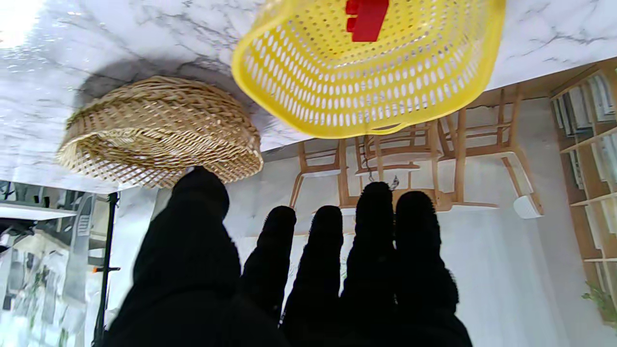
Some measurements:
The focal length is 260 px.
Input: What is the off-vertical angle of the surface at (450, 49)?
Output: about 23 degrees
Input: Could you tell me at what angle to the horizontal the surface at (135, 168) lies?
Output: about 62 degrees
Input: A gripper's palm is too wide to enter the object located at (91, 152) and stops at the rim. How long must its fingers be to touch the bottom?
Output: about 0.062 m
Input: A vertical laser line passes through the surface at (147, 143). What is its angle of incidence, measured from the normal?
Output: about 8 degrees
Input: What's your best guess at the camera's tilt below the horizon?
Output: about 16 degrees
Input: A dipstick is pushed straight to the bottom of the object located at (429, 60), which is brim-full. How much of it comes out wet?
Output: about 0.066 m
